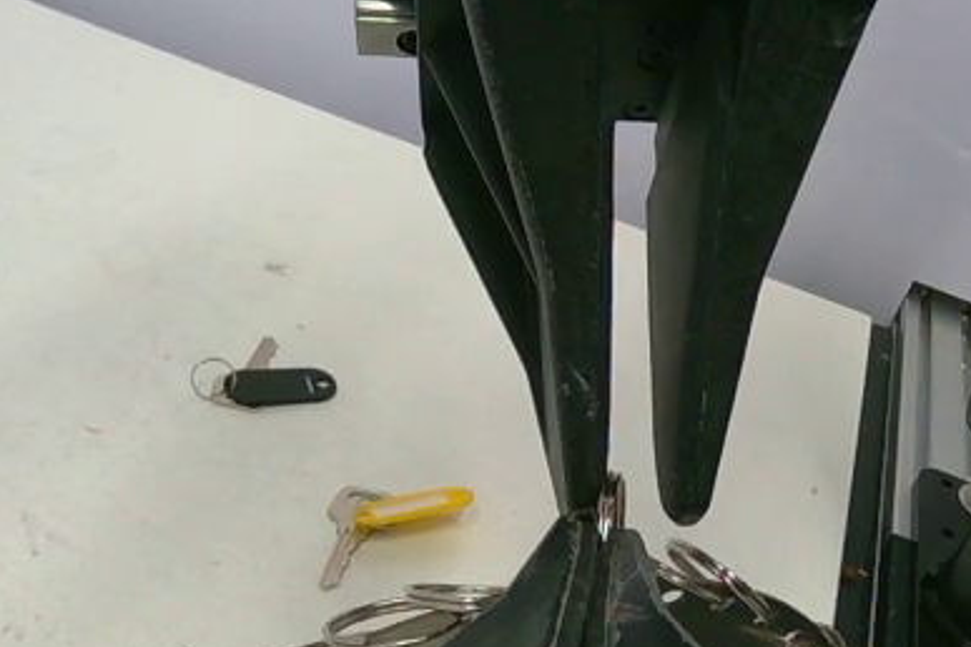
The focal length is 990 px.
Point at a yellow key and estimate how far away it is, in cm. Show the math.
Location: (440, 502)
Endpoints: (354, 521), (473, 493)
Size in the image = √((473 − 354)² + (521 − 493)²) = 122 px
Real size ≈ 4.9 cm
Distance = focal length × real size ÷ size in the image = 990 × 4.9 ÷ 122 = 39.8 cm
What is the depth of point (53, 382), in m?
0.409
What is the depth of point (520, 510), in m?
0.426
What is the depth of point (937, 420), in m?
0.572
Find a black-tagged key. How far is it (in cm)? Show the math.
Location: (254, 384)
Endpoints: (222, 388), (334, 388)
Size in the image = 334 − 222 = 112 px
Real size ≈ 4.8 cm
Distance = focal length × real size ÷ size in the image = 990 × 4.8 ÷ 112 = 42.4 cm
